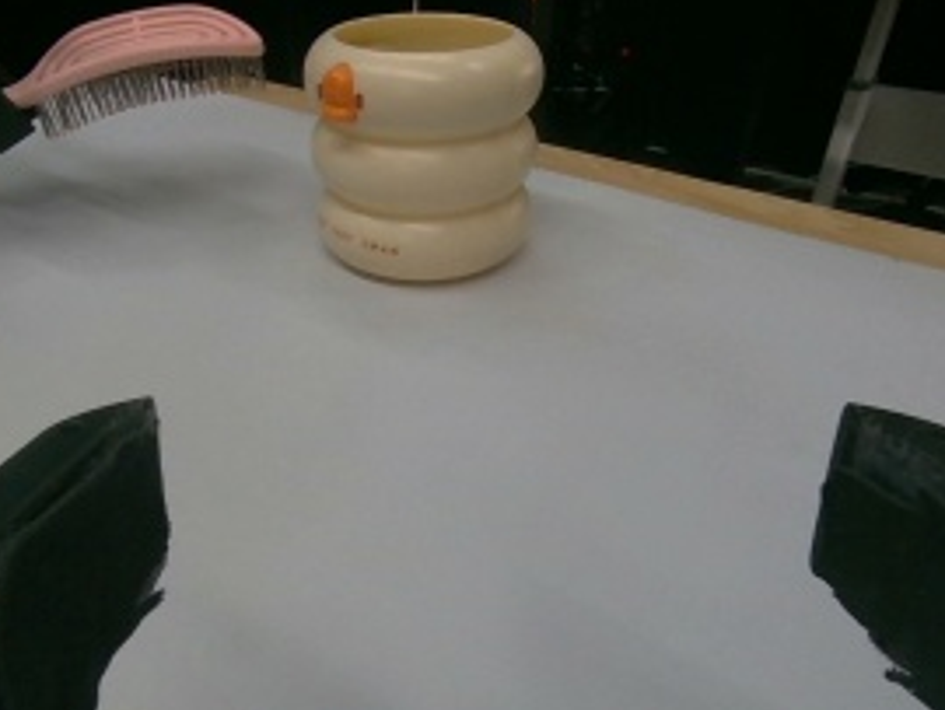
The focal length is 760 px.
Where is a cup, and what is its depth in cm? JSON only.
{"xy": [425, 145], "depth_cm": 30.6}
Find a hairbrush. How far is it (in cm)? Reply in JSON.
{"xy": [131, 64], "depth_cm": 36.4}
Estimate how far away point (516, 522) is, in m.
0.230
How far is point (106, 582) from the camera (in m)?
0.075
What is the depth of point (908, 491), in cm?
7.5
